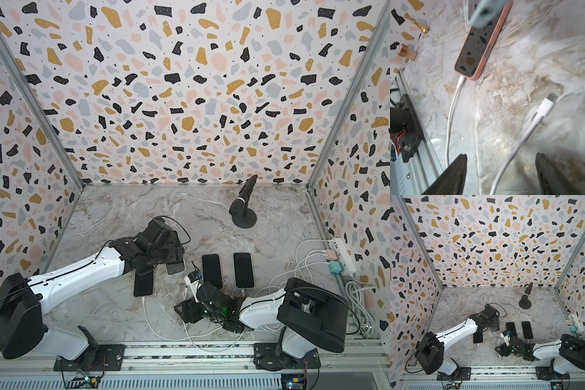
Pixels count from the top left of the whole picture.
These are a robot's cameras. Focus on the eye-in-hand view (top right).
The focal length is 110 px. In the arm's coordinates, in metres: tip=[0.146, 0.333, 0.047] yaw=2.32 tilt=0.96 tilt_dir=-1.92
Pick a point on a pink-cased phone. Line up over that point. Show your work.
Pink-cased phone: pixel (479, 45)
Spot straight below the gripper: (518, 155)
Gap right in the image: about -0.060 m
Gap up in the image: about 0.157 m
Image right, in the arm's axes = (cos(yaw), sin(yaw)) = (cos(2.32), sin(2.32)) = (-0.681, 0.732)
Image up, in the arm's axes = (-sin(yaw), cos(yaw)) = (-0.732, -0.681)
Move = gap right * image right + gap up * image up = -0.060 * (-0.681, 0.732) + 0.157 * (-0.732, -0.681) = (-0.074, -0.151) m
New position = tip + move = (0.146, 0.333) + (-0.074, -0.151) = (0.072, 0.182) m
Distance to move = sqrt((-0.074)^2 + (-0.151)^2) = 0.168 m
Lined up before the move (within 0.02 m)? 0.168 >= 0.02, so no
